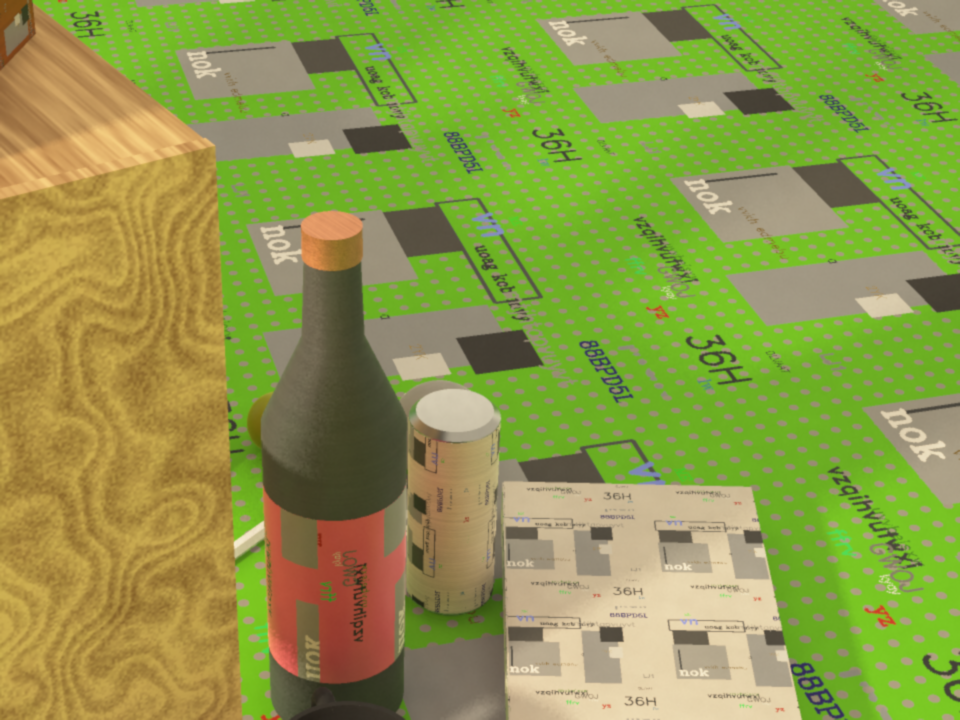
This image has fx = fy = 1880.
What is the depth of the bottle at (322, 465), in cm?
96.6
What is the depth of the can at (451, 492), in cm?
116.1
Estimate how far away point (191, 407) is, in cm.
82.8
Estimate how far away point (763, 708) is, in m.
1.036
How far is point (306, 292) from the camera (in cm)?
92.8
